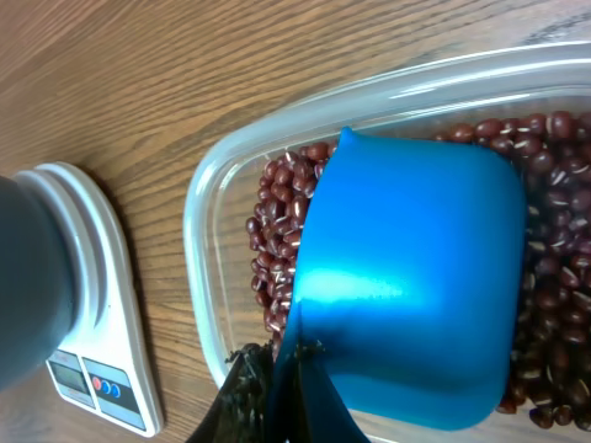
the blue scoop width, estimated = 0.05 metres
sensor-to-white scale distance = 0.32 metres
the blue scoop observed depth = 0.09 metres
